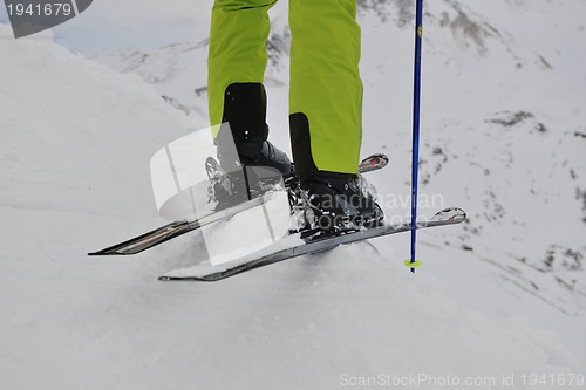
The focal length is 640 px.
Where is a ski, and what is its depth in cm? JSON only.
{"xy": [306, 250], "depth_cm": 253.5}
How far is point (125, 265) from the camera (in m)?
2.608
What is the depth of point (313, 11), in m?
2.496
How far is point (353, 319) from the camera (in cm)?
220.5
